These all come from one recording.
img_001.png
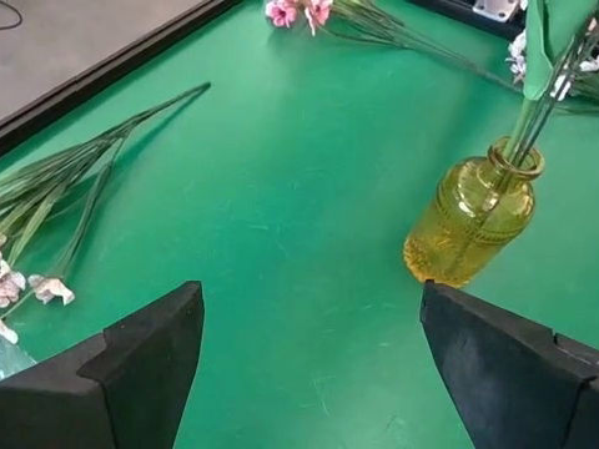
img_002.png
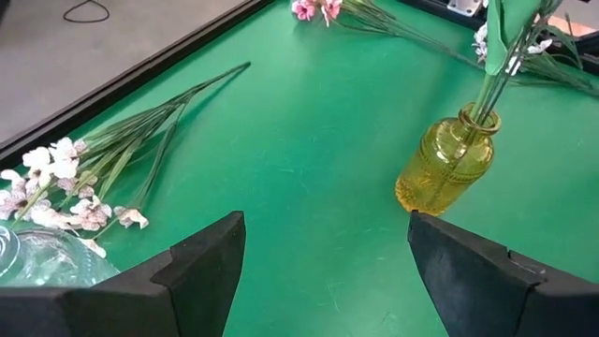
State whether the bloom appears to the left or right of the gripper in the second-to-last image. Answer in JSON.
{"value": "left"}
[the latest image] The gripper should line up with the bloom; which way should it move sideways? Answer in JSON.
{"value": "left"}
